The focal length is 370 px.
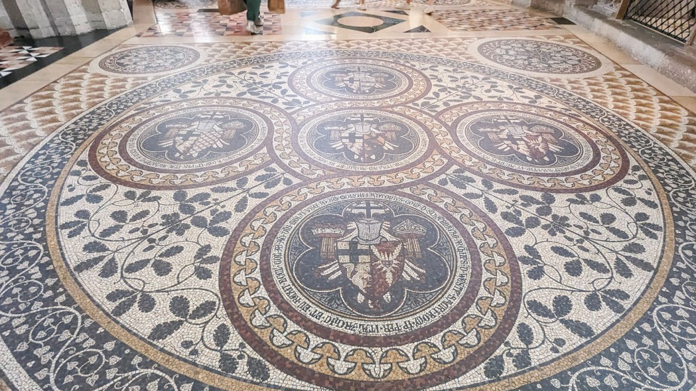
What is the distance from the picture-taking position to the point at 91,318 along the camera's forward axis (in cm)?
141

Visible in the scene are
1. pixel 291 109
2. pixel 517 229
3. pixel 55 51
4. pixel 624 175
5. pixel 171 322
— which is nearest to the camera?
pixel 171 322

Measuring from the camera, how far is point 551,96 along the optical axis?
10.2 feet

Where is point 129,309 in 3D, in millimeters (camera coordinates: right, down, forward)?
(-837, 439, 1448)

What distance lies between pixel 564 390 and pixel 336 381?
0.74 metres

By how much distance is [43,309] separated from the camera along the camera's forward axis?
145 cm

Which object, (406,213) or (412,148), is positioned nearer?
(406,213)

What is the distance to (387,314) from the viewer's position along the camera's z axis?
1.41 meters

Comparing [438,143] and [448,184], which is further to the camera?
[438,143]

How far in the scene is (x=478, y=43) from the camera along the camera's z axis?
4.43m

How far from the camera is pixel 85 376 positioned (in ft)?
4.05

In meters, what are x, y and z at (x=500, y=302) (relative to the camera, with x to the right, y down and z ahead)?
(0.61, 0.42, 1.44)

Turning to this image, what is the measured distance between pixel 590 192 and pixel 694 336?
91 cm

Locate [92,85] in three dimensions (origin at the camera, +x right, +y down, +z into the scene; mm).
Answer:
(-2222, -960, 3316)

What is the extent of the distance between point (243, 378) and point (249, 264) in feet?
1.66

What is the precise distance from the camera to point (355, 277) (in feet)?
5.10

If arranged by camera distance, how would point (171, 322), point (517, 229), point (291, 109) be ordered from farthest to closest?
point (291, 109) > point (517, 229) > point (171, 322)

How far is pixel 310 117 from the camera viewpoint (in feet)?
9.14

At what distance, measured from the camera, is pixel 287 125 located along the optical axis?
2.69 meters

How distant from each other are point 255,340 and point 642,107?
135 inches

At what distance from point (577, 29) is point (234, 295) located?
18.4 ft

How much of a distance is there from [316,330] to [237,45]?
3.90 meters

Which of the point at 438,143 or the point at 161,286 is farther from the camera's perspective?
the point at 438,143
